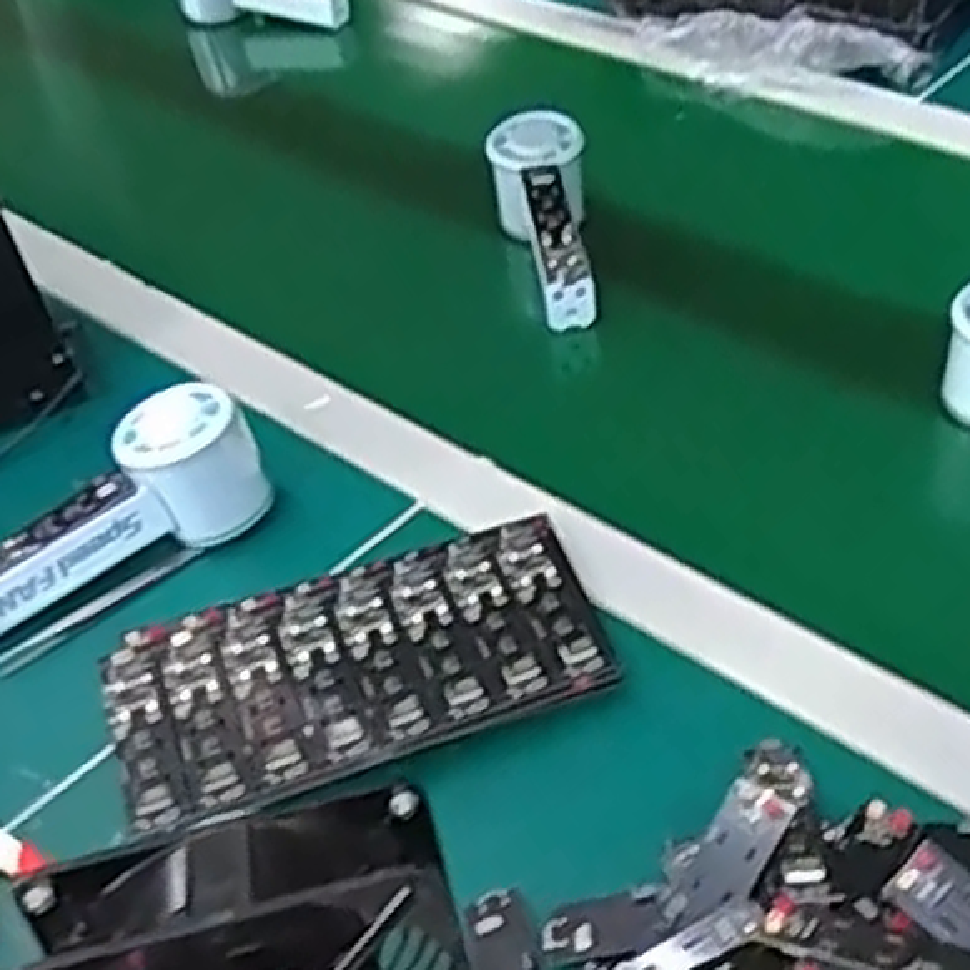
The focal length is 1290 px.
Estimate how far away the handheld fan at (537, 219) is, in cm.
76.5
